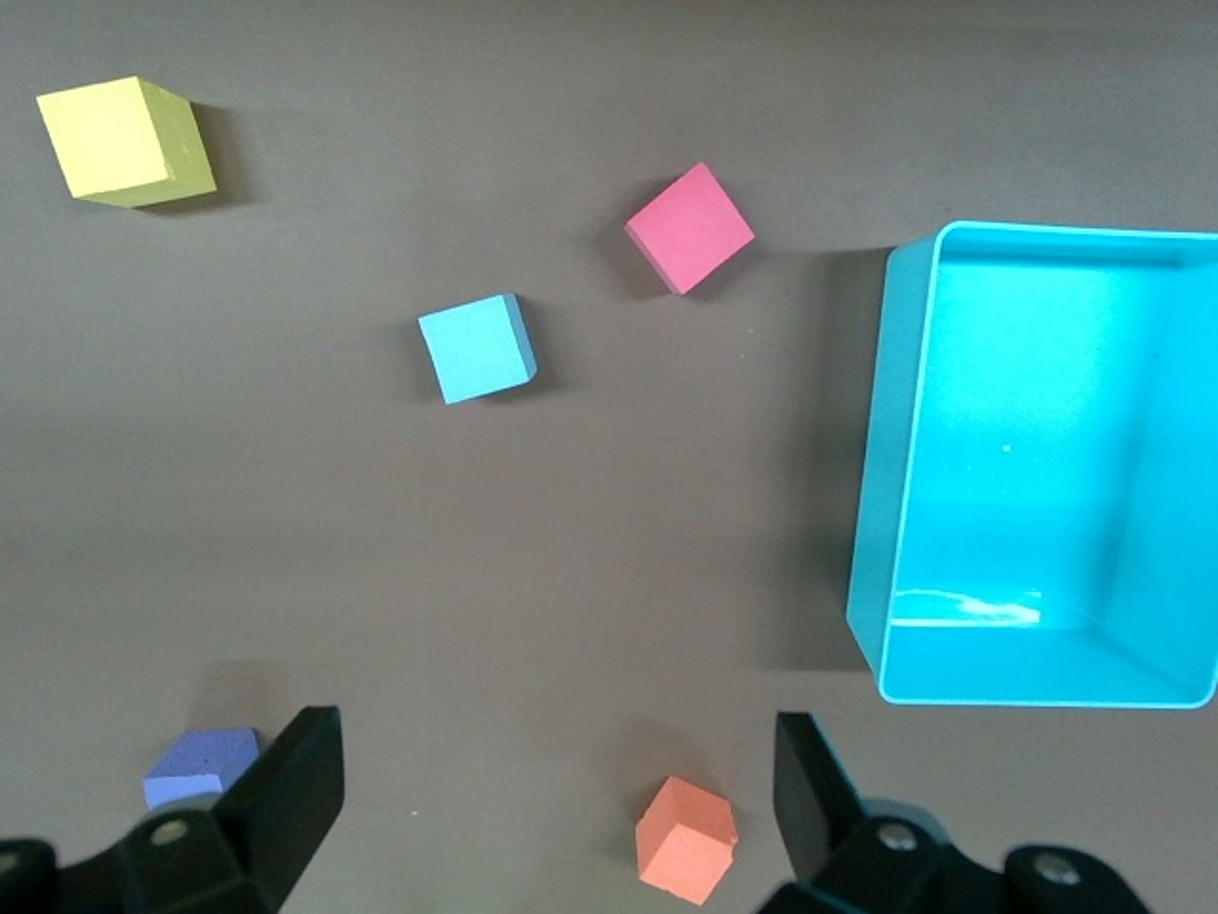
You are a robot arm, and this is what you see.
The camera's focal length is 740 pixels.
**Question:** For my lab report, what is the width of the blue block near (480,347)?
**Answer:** That'd be about 6 centimeters.

